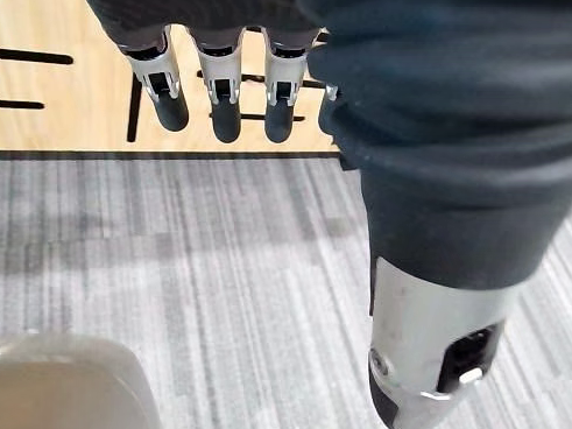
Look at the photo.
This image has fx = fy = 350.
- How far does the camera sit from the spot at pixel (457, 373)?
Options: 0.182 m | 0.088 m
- 0.088 m
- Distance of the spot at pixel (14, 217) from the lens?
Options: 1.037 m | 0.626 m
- 0.626 m
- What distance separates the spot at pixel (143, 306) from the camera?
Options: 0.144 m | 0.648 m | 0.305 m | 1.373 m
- 0.648 m
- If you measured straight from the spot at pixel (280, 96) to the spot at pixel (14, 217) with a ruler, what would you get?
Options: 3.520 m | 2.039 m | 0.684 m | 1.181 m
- 0.684 m
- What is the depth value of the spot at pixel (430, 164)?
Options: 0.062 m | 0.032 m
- 0.062 m
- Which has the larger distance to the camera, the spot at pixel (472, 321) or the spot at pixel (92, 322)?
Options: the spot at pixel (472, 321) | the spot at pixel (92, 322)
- the spot at pixel (92, 322)
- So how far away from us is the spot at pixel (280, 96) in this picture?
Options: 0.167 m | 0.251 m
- 0.167 m
